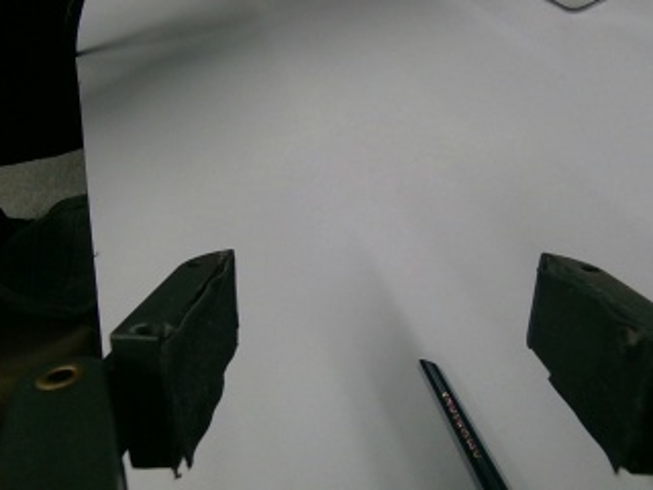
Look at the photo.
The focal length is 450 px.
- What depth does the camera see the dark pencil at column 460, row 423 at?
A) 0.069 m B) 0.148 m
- B
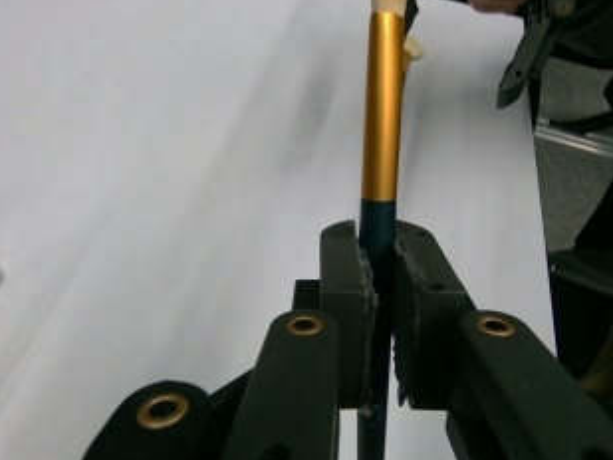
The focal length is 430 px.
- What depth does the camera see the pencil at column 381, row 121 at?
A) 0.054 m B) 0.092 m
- B
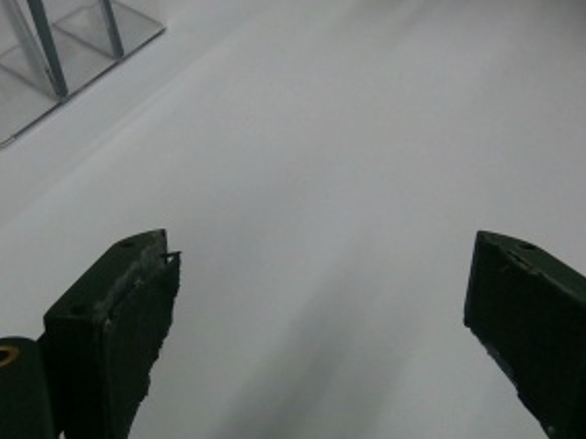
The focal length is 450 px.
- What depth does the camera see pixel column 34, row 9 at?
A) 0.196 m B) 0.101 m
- A
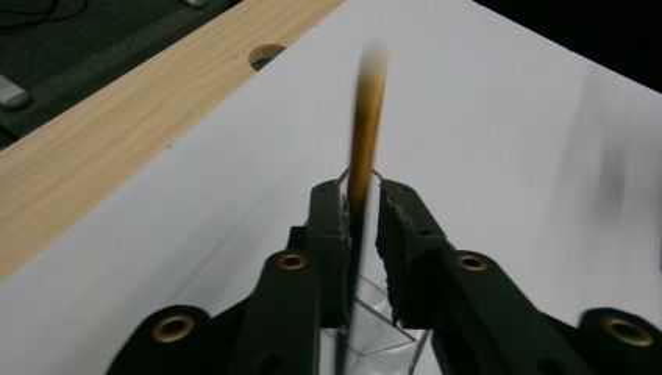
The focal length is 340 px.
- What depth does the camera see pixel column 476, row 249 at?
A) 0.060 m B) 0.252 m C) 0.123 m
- B
